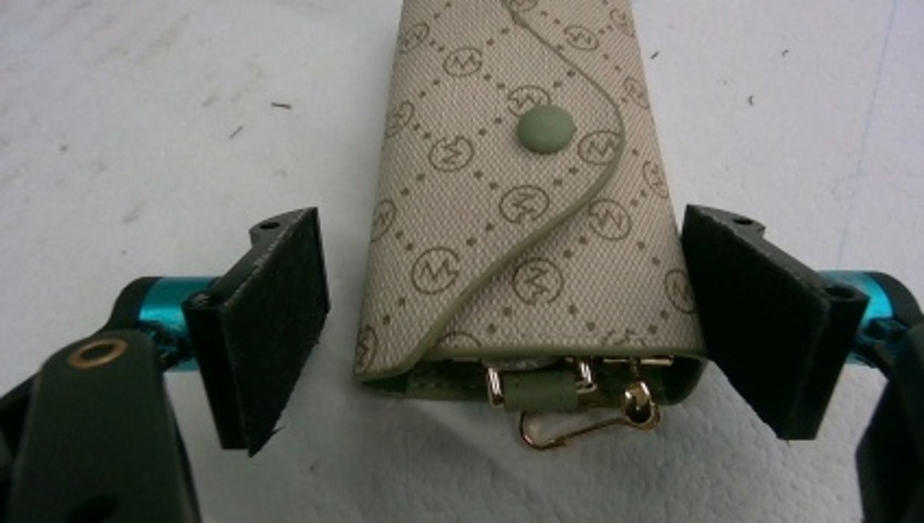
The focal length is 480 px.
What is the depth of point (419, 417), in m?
0.092
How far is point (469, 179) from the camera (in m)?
0.082
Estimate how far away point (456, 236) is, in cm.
7.8
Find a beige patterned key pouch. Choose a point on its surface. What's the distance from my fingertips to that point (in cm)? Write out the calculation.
Where the fingertips would meet: at (498, 288), depth ≈ 11.2 cm
Beige patterned key pouch: at (530, 308), depth ≈ 7.7 cm
Forward = object depth - fingertip depth = 7.7 - 11.2 = -3.5 cm
Right of the fingertips ≈ 0.2 cm
Down from the fingertips ≈ 0.1 cm
Total distance = √(forward² + right² + down²) = √((-3.5)² + 0.2² + 0.1²) = 3.5 cm
